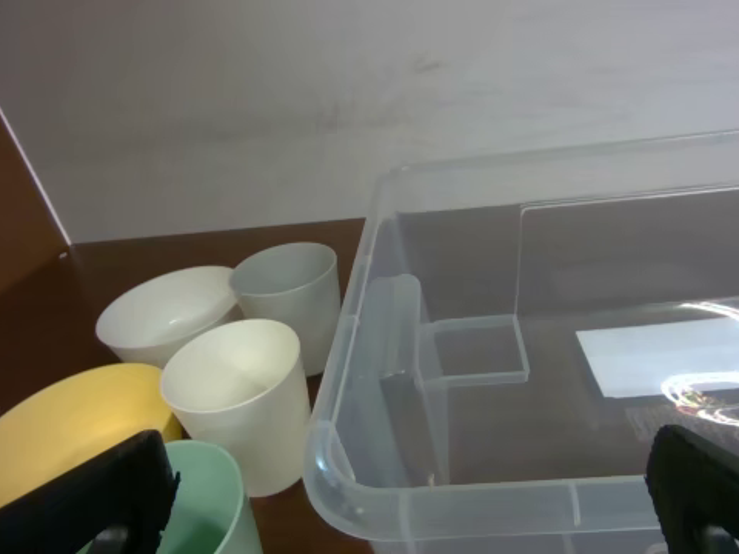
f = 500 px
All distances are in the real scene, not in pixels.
Based on this photo, what's the distance between the spot at pixel (336, 186) and the spot at pixel (568, 454)? No need to be exact.
45 cm
I'd like the distance from the camera to the spot at pixel (207, 214). No need to be exact.
70 cm
How far away from the viewer does the spot at pixel (582, 185) sit? No need to be exact.
33 cm
Give the depth of the spot at pixel (568, 454) relative to the camera. No need to be exact.
28 cm
Please determine whether the spot at pixel (59, 110) is closer to the camera than the spot at pixel (127, 311).
no
Compute the norm of the vector from the spot at pixel (207, 214) to the spot at pixel (582, 185). No need to be exact.
52 cm
What distance is the spot at pixel (336, 186) from the camera at? No need to be exact.
64 cm
